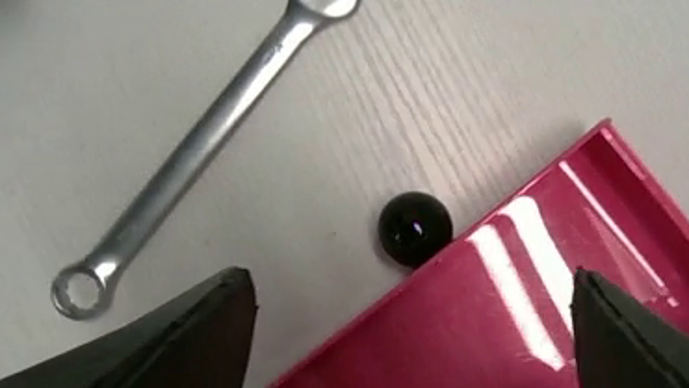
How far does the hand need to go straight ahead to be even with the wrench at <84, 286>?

8.3 centimeters

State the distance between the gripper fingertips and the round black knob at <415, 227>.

13.5 centimeters

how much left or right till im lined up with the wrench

14.5 centimeters left

